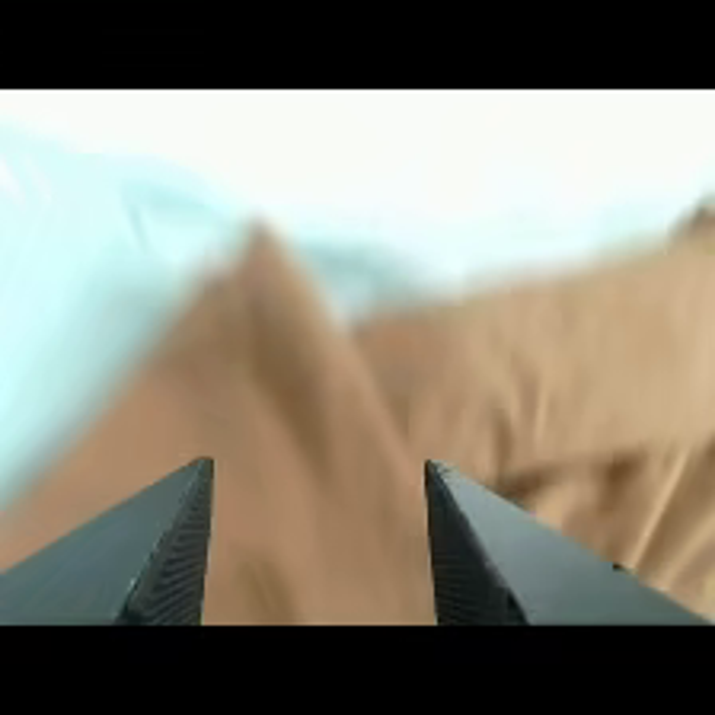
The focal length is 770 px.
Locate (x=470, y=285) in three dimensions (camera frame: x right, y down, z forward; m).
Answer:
(0.061, -0.037, 0.339)

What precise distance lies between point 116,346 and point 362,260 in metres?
0.104

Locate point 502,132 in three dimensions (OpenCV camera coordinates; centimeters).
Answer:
(7.5, -10.5, 33.7)

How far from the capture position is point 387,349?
31.0cm

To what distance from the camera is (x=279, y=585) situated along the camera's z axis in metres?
0.290

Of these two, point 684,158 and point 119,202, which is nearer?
point 119,202

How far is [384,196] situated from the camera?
0.307 meters

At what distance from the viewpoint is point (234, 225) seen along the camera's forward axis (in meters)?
0.272

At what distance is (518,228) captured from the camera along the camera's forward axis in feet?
1.153

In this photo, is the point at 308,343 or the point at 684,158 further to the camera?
the point at 684,158

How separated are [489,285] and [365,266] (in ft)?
0.222

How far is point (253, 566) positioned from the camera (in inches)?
11.16

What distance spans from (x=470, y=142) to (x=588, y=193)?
82 mm

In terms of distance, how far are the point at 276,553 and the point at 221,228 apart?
12.2cm

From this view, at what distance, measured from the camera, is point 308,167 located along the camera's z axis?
11.20 inches

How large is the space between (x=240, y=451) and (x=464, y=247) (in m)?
0.135

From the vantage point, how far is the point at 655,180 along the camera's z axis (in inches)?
15.88

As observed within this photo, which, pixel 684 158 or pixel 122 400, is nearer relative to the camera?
pixel 122 400

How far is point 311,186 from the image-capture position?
0.287m

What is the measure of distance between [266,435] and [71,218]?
0.336ft

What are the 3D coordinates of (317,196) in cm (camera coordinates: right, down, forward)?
(-0.6, -6.5, 28.9)
